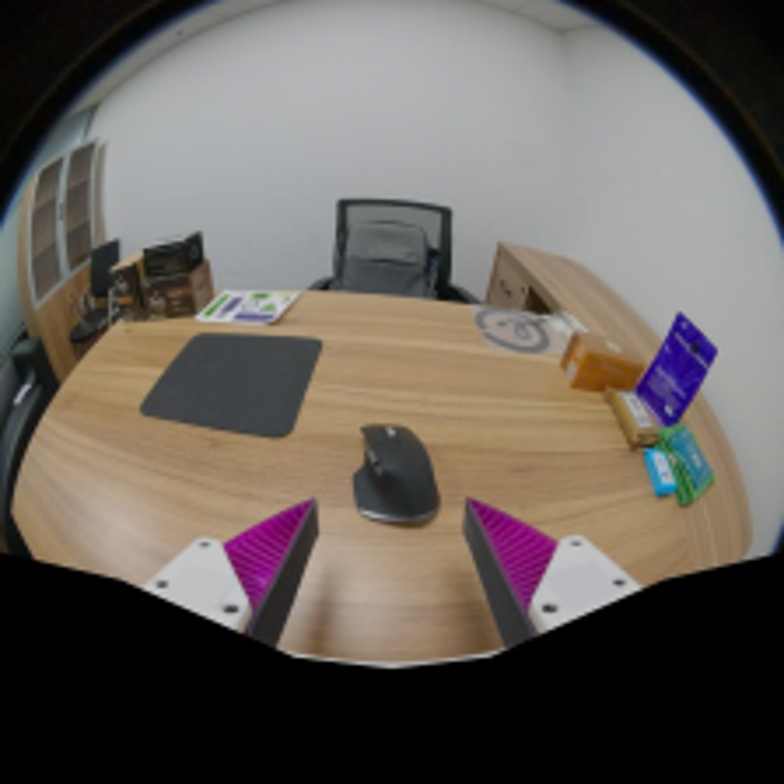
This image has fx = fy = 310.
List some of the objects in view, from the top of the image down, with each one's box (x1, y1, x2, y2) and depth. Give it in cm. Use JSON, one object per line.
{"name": "black office chair", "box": [308, 200, 480, 304], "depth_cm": 91.9}
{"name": "brown cardboard box", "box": [140, 259, 214, 318], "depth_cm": 49.0}
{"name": "black mouse pad", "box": [140, 332, 322, 438], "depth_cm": 39.1}
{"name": "brown cardboard box", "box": [560, 332, 644, 392], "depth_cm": 42.1}
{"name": "brown cardboard box", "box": [606, 388, 662, 448], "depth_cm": 35.0}
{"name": "black computer mouse", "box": [354, 424, 441, 525], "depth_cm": 27.0}

